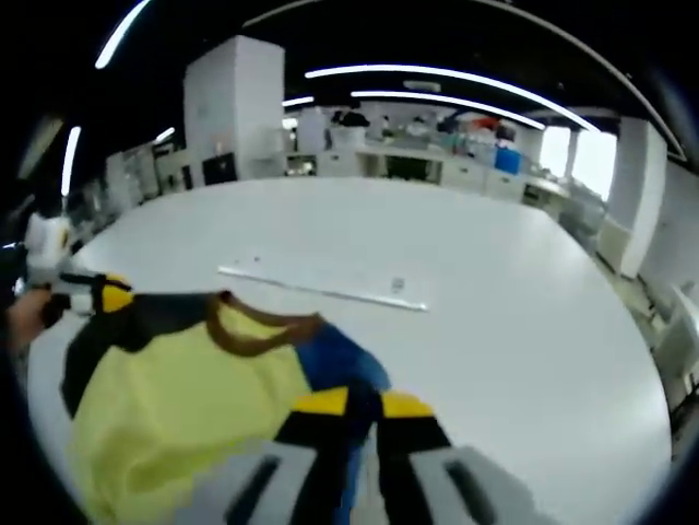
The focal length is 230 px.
Question: Tell me how far into the scene point (504, 196) sits, measured from the camera. (Unit: cm) Round it. Number only.
Answer: 168

Question: Tell me how far into the scene point (434, 211) sits, measured from the camera. (Unit: cm) Round it. Number only.
Answer: 48

Question: Tell me how far into the scene point (410, 216) sits, measured from the camera. (Unit: cm) Round it. Number only.
Answer: 46

Question: Tell me how far into the scene point (240, 197) sits, measured from the camera. (Unit: cm) Round it. Number only.
Answer: 64

Question: Tell me how far into the scene point (374, 455) sits, measured from the camera. (Unit: cm) Round it. Number only.
Answer: 11

Question: Tell me how far into the scene point (239, 107) sits, measured from the camera. (Unit: cm) Round it. Number only.
Answer: 172

